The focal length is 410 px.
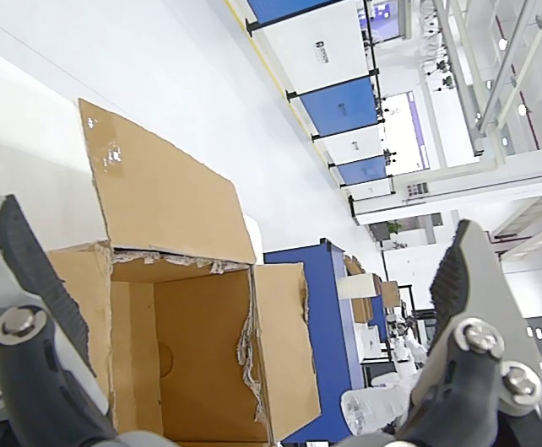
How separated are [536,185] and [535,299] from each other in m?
2.960

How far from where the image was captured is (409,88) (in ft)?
21.797

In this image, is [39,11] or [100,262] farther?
[39,11]

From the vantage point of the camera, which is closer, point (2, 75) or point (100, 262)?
point (100, 262)

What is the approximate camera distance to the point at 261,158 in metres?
3.437

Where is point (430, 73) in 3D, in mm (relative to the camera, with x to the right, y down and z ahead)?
(2630, -2460, 6594)

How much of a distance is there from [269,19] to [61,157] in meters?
3.693

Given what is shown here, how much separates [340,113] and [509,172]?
9.701 feet

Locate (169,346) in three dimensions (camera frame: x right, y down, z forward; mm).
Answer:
(-148, 178, 587)

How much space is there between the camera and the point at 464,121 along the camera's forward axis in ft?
21.868

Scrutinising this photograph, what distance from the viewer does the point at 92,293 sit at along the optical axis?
261 mm

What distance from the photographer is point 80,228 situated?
46.8 cm

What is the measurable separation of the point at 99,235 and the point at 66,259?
0.255 metres

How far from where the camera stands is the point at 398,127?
22.122 ft

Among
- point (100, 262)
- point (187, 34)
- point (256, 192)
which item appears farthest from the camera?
point (256, 192)

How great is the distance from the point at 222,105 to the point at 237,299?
245.5 cm

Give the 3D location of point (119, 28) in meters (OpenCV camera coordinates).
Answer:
(-0.701, -0.905, 1.794)

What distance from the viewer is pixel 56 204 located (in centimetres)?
43.8

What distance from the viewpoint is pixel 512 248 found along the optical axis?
8.018 m

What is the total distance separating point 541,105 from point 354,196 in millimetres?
3770

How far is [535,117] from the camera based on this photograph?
725.5cm

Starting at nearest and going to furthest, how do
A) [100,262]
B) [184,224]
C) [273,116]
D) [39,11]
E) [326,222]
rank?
[100,262] → [184,224] → [39,11] → [273,116] → [326,222]

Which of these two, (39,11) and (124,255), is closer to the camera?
(124,255)
